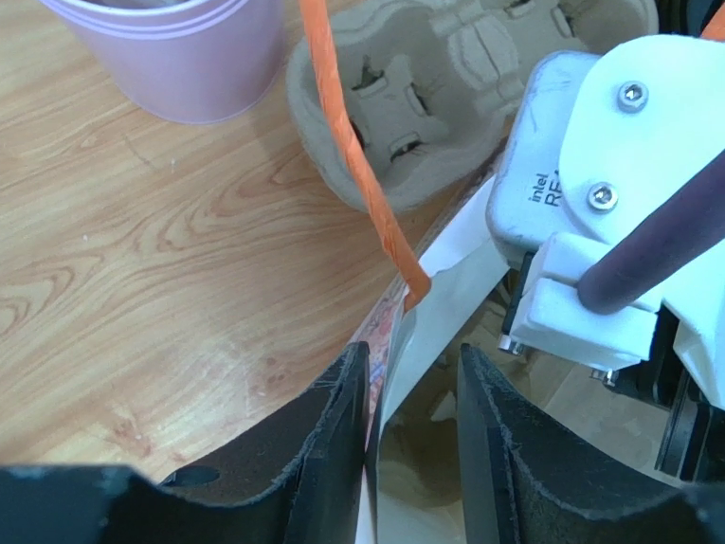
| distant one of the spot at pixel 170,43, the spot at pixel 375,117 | spot at pixel 375,117 |
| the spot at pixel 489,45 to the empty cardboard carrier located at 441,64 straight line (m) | 0.028 |
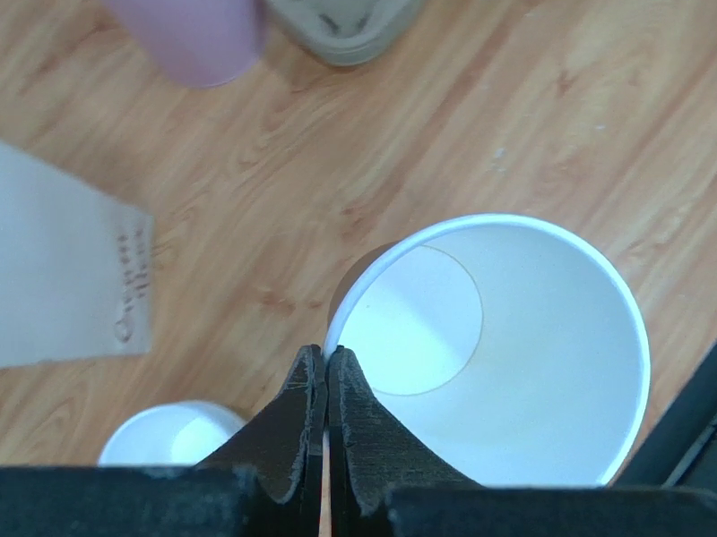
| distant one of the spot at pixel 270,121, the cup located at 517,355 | spot at pixel 270,121 |
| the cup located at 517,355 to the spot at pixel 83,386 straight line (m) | 0.387 |
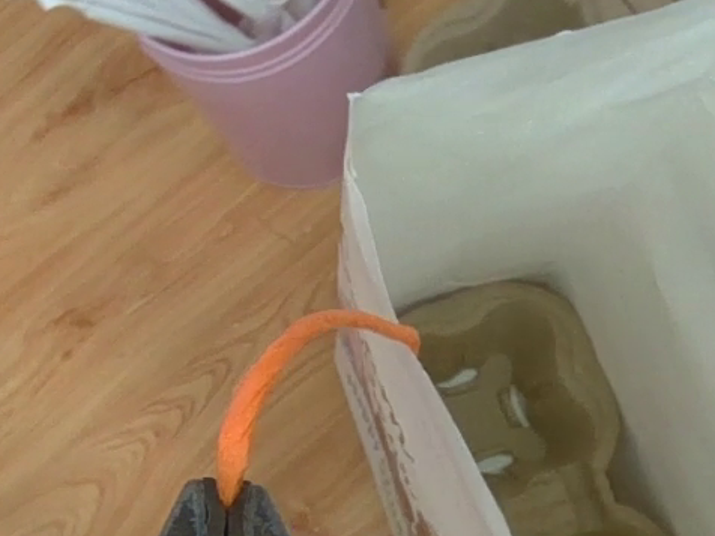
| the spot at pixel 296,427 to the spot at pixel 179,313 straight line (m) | 0.095 |
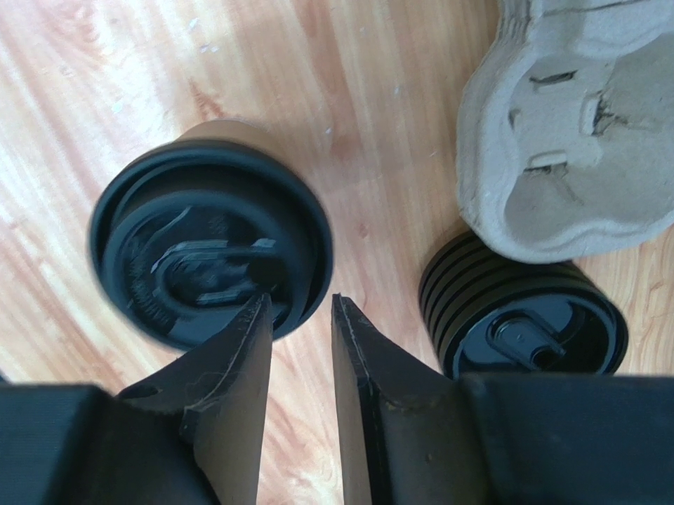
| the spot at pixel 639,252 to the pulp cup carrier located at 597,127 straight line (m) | 0.117 |
